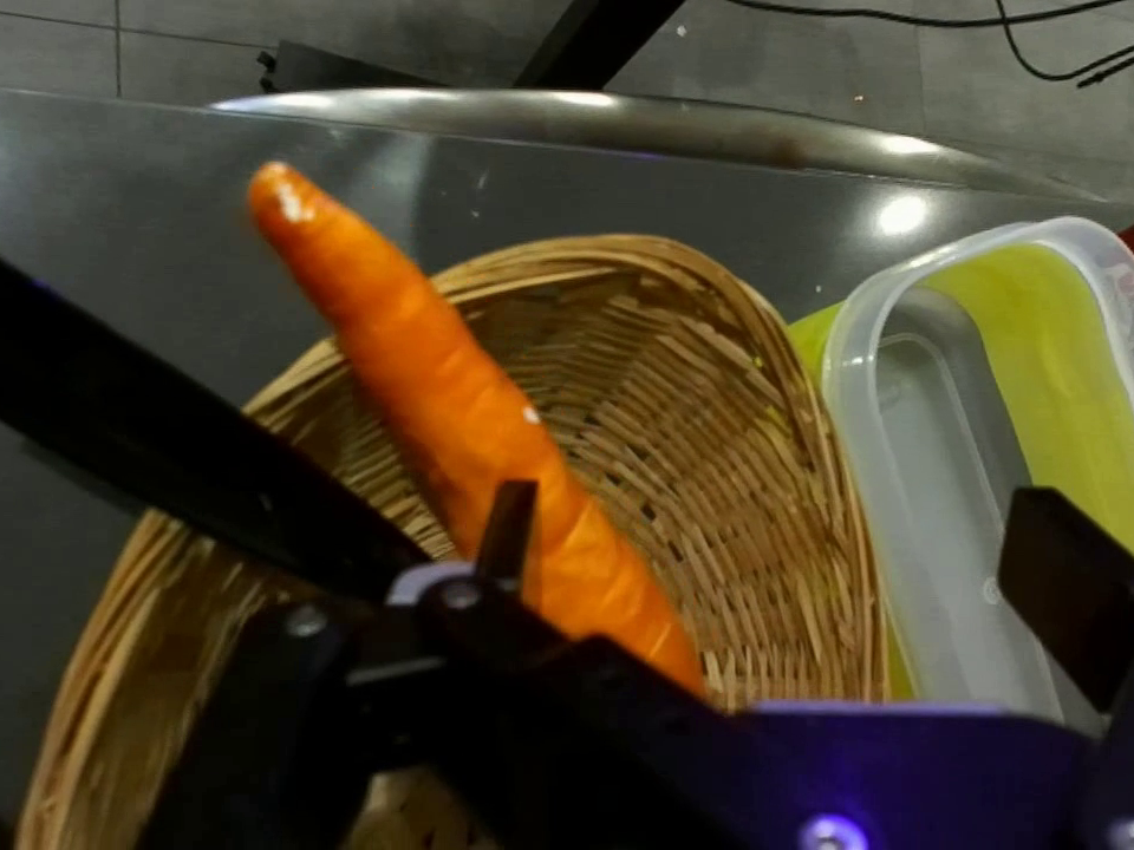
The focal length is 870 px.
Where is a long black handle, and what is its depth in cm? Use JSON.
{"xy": [99, 384], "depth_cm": 14.4}
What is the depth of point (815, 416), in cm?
20.4
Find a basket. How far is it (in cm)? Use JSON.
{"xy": [712, 472], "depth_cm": 22.8}
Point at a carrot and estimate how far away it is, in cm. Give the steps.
Pixel: (523, 461)
Endpoints: (414, 479), (528, 399)
Size in pixels = sqrt((528 - 414)^2 + (479 - 399)^2) = 139 px
Physical size ≈ 2.6 cm
Depth = focal length * physical size / size in pixels = 870 * 2.6 / 139 = 16.3 cm
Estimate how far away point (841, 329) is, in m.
0.229
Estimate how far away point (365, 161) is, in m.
0.236
